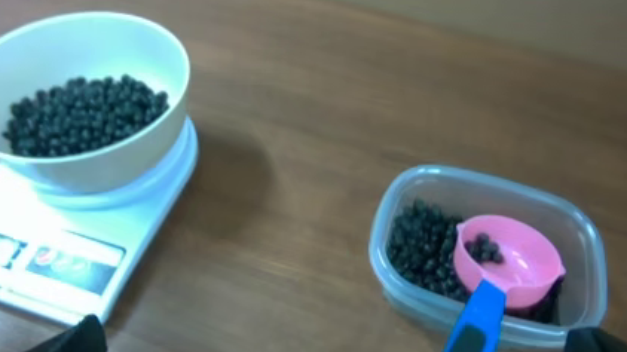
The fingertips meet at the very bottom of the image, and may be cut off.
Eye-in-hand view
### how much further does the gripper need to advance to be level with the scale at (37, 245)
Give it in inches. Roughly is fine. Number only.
9

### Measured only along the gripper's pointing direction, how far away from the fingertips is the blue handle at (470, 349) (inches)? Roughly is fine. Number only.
5

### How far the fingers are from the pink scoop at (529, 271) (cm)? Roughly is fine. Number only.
31

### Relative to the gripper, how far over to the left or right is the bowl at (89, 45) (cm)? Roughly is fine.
left by 23

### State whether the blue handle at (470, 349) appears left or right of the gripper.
right

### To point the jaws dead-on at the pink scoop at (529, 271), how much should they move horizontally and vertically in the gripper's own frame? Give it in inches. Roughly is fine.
right by 6, down by 6

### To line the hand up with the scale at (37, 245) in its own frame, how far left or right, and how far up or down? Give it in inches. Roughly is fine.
left by 9, down by 5

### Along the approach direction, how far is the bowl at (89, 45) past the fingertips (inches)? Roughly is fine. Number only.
14

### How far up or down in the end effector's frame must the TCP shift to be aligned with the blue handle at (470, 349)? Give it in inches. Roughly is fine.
down by 5

